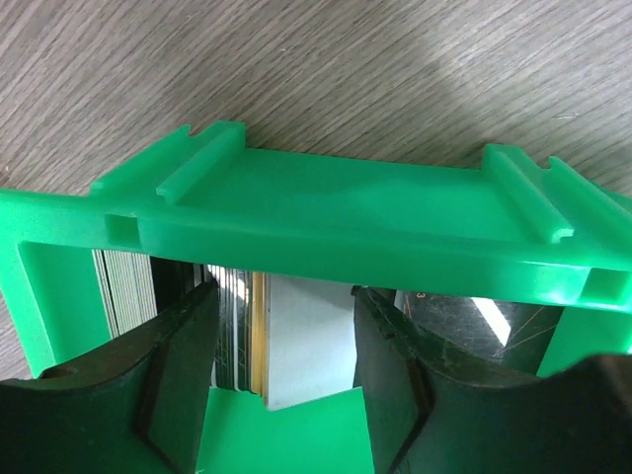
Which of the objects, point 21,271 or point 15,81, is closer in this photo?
point 21,271

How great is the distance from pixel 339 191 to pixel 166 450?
0.072 m

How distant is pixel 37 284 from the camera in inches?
3.98

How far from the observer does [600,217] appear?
0.311 feet

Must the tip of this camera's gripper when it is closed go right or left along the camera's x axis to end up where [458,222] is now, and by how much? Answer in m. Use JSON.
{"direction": "right", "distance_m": 0.043}

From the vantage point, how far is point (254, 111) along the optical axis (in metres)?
0.147

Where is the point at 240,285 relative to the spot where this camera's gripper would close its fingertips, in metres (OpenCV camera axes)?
(-0.017, -0.001, 0.008)

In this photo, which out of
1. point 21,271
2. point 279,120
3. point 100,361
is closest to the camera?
point 100,361

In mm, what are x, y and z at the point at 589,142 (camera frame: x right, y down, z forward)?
(86, -30, 139)

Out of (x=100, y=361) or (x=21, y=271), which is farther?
(x=21, y=271)

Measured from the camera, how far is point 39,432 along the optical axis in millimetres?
46

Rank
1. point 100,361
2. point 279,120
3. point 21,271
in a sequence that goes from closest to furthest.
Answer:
point 100,361
point 21,271
point 279,120

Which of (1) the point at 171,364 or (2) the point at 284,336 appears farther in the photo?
(2) the point at 284,336

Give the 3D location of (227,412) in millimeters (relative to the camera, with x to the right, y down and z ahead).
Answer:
(-37, 72, 173)

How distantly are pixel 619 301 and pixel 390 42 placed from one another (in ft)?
0.309

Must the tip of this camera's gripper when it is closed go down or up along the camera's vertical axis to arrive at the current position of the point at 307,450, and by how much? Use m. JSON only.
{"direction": "down", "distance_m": 0.060}

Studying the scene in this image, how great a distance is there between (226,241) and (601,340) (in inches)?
4.07

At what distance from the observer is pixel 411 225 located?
0.096 metres

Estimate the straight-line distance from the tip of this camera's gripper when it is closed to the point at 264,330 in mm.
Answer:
19

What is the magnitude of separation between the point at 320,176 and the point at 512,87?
67 millimetres

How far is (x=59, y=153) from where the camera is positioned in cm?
16.4

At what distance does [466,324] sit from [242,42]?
12.3 cm

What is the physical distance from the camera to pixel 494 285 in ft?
0.272

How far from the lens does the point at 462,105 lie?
0.455 feet

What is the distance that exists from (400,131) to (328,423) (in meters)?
0.112

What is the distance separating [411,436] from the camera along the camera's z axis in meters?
0.076

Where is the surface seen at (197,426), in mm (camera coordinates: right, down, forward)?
(-31, 49, 109)
